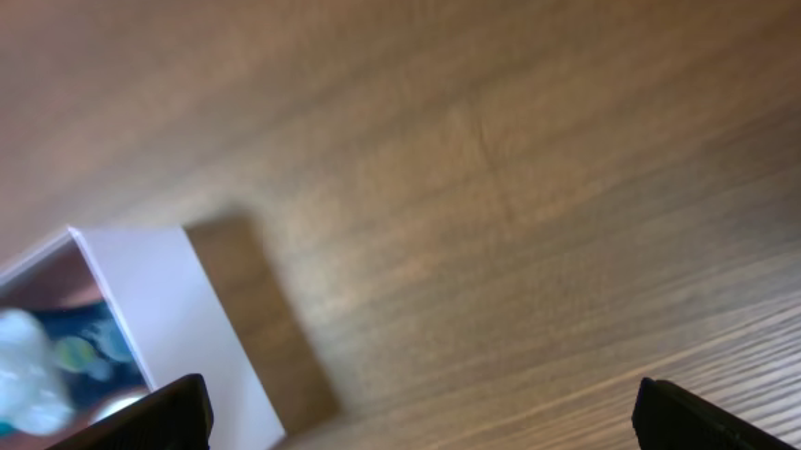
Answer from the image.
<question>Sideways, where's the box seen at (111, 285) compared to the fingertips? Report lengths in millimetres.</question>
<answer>202 millimetres left.</answer>
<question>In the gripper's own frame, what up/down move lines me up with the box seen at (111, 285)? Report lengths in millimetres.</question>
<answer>71 millimetres down.</answer>
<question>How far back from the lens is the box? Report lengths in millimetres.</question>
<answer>275 millimetres.</answer>
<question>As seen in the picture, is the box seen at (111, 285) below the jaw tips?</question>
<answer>No.</answer>
